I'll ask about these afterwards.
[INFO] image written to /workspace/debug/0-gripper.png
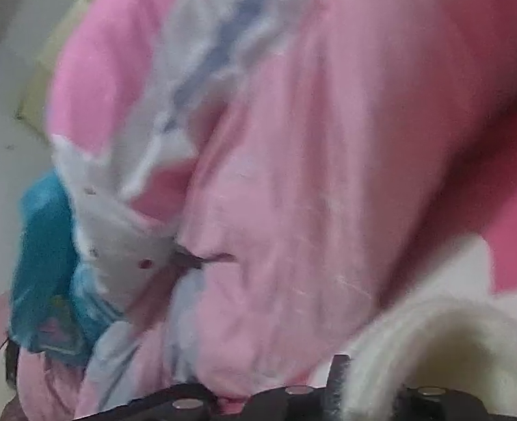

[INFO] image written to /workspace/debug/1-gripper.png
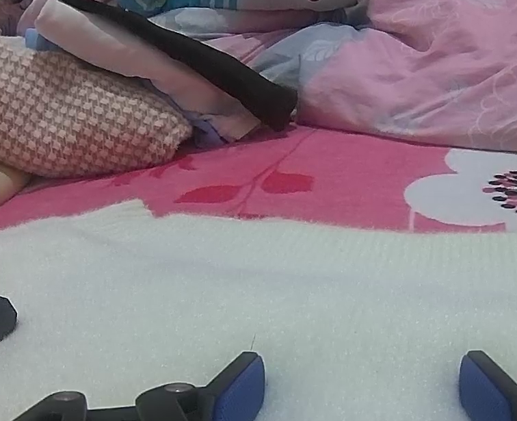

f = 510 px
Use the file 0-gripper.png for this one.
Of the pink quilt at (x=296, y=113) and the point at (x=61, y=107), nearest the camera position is the pink quilt at (x=296, y=113).
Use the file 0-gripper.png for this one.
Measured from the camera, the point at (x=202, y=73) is 547 mm away.
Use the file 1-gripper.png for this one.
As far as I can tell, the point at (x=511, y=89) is 446 mm from the camera.
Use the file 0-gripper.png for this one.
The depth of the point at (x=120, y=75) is 608 mm.
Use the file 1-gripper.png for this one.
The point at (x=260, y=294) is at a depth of 177 mm.
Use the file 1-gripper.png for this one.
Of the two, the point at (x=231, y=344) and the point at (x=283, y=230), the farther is the point at (x=283, y=230).
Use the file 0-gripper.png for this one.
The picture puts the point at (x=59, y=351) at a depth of 907 mm.
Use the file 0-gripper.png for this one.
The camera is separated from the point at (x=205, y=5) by 531 mm.
